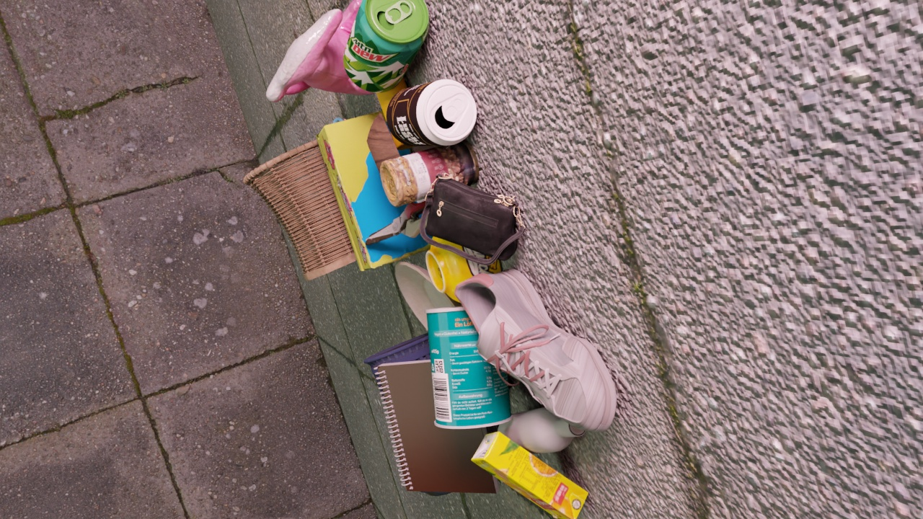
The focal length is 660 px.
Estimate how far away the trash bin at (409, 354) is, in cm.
111.9
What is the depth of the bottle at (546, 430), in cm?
78.9
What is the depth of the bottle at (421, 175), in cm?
78.4
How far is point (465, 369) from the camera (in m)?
0.786
